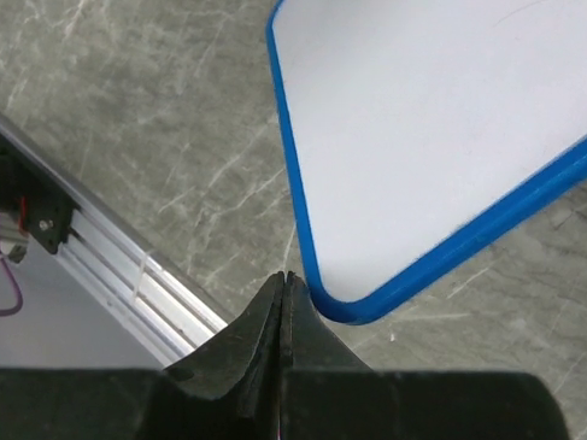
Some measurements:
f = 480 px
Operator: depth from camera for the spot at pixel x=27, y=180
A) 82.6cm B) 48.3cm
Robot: B)
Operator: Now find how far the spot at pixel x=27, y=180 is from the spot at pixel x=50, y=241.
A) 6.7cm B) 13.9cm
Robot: A)
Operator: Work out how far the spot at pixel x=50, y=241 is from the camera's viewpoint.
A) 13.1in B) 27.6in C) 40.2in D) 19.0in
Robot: D)
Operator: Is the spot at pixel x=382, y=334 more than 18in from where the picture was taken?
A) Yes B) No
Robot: B)
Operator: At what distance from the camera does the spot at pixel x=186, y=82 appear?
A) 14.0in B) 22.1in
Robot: A)
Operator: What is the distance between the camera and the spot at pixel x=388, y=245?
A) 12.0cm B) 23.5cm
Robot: A)
